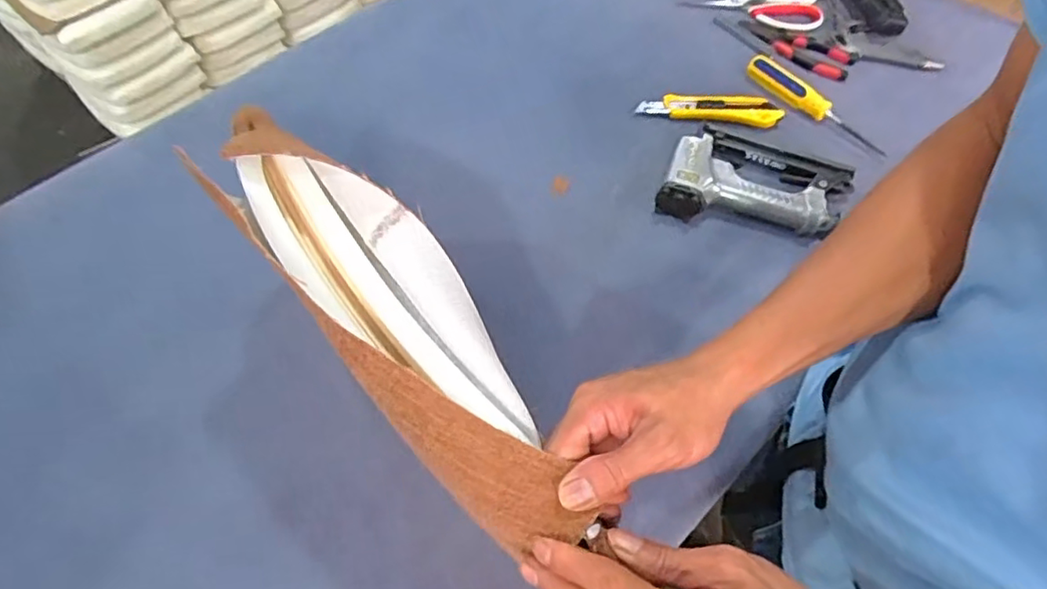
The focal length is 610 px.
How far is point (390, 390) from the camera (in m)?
0.35
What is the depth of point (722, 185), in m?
0.65
